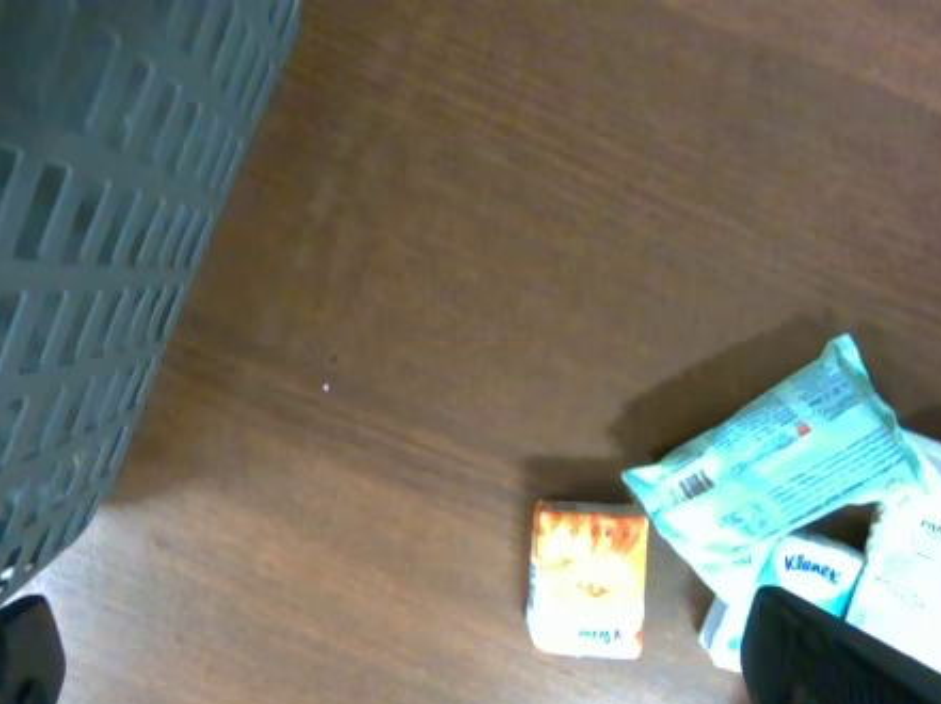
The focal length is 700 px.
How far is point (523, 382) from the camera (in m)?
0.365
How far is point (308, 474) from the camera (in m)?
0.382
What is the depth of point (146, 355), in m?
0.345
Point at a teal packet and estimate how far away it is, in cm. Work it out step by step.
Pixel: (811, 451)
Edge pixels: (672, 545), (890, 407)
Size in pixels = sqrt((890 - 672)**2 + (545 - 407)**2) = 258 px
Real size ~ 11.6 cm
Depth = focal length * real size / size in pixels = 700 * 11.6 / 258 = 31.5 cm
